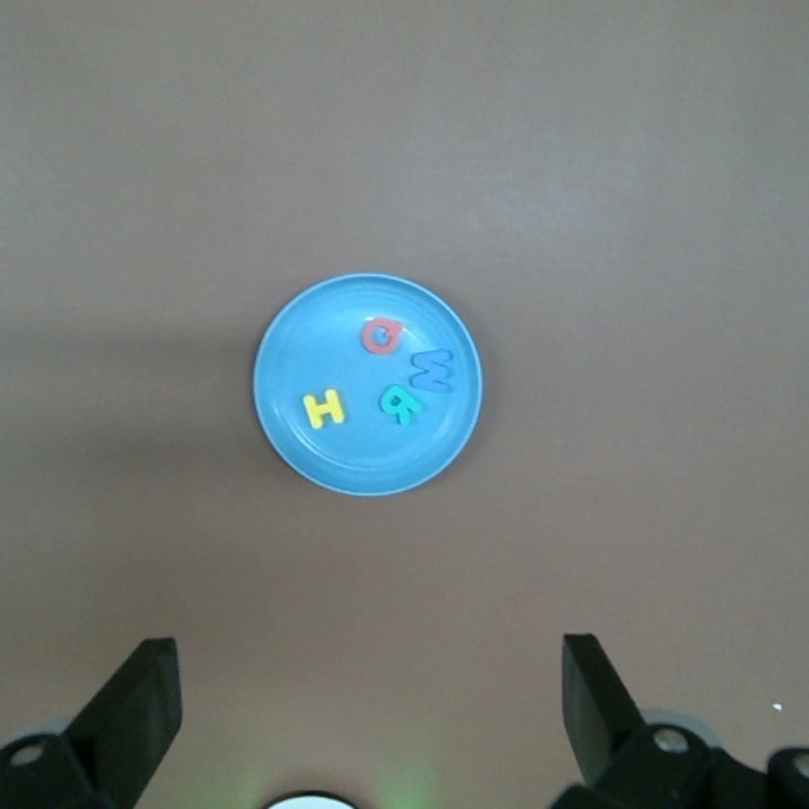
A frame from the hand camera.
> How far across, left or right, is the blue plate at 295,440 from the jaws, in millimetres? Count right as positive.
-93
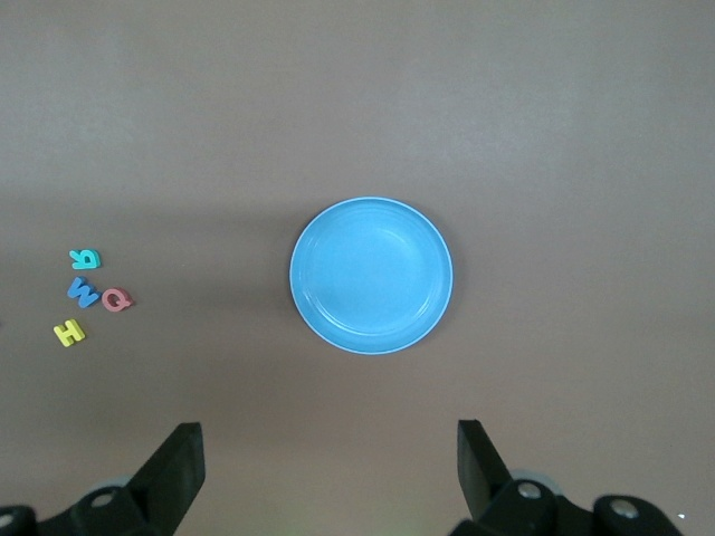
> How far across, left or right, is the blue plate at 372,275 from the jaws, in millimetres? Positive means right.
30
